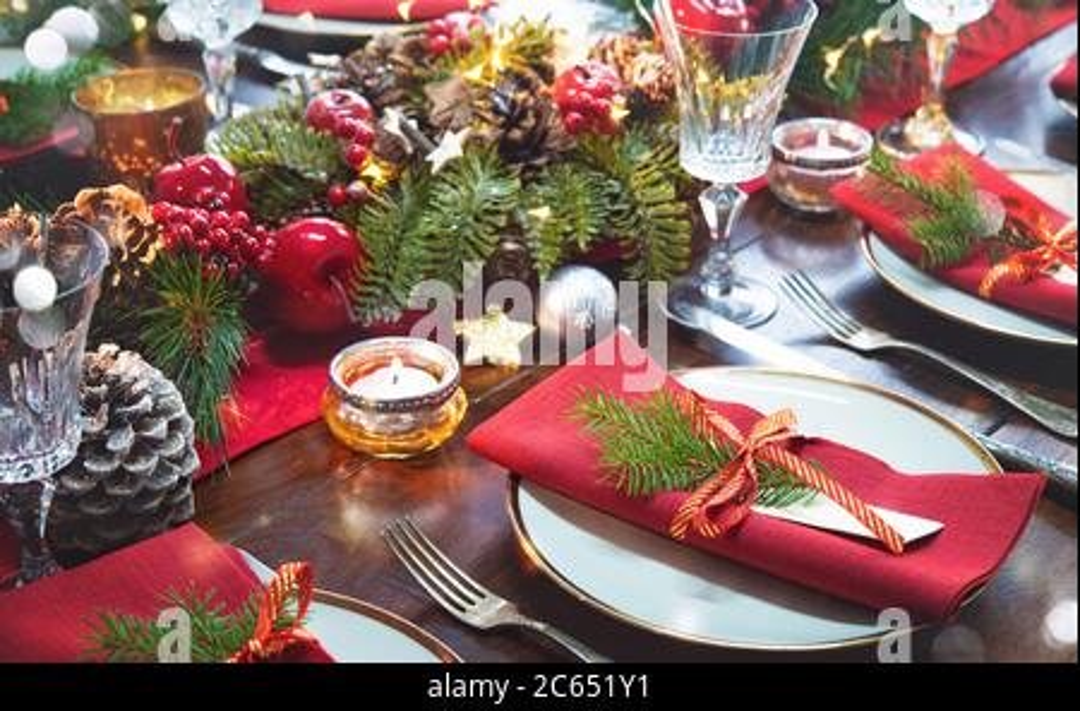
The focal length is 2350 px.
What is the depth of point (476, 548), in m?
1.027
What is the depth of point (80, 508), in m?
1.011
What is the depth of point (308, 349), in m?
1.193
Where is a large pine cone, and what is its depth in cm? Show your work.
Position in the image: (126, 459)
Opposite edges: (102, 553), (145, 361)
Size in the image = sqrt((145 - 102)^2 + (553 - 361)^2) = 197 px
Physical size: about 8.5 cm
Depth = focal length * physical size / size in the image = 2350 * 8.5 / 197 = 101.4 cm
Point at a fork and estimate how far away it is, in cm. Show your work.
Position in the image: (466, 589)
Opposite edges: (382, 536), (606, 661)
Size in the image = sqrt((606 - 382)^2 + (661 - 536)^2) = 257 px
Physical size: about 10.8 cm
Depth = focal length * physical size / size in the image = 2350 * 10.8 / 257 = 98.8 cm
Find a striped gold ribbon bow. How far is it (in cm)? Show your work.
Position in the image: (745, 479)
Opposite edges: (718, 471), (903, 541)
Size in the image = sqrt((903 - 718)^2 + (541 - 471)^2) = 198 px
Physical size: about 8.4 cm
Depth = focal length * physical size / size in the image = 2350 * 8.4 / 198 = 99.7 cm
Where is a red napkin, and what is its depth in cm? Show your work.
Position in the image: (766, 536)
Opposite edges: (488, 421), (1002, 560)
Size in the image = sqrt((1002 - 488)^2 + (560 - 421)^2) = 532 px
Physical size: about 22.4 cm
Depth = focal length * physical size / size in the image = 2350 * 22.4 / 532 = 98.9 cm
